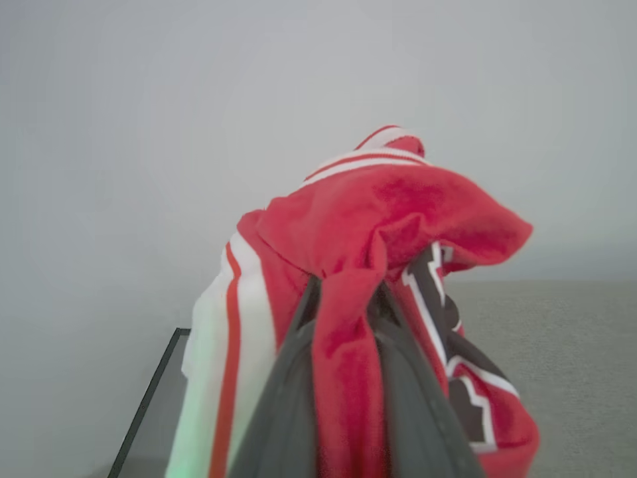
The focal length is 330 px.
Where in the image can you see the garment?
(389, 213)

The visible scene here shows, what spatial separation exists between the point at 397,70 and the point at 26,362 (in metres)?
0.745

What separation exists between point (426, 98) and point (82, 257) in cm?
68.4

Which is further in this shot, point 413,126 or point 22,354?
point 22,354

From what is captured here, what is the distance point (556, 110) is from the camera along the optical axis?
392mm

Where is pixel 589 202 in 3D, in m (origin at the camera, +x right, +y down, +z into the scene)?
(0.423, -0.057, 0.469)

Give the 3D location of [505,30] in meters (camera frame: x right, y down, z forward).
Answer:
(0.213, -0.238, 0.345)

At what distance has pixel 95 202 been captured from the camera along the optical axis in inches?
25.17

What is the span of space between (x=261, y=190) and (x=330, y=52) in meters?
0.247

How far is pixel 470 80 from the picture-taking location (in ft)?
1.270

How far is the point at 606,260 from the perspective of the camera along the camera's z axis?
1.739 ft

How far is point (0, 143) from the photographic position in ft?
1.693

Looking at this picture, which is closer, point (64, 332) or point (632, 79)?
point (632, 79)

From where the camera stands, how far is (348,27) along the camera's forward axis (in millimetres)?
371

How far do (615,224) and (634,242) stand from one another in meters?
0.062

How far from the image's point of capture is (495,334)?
0.414 metres

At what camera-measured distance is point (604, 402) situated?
1.075 feet
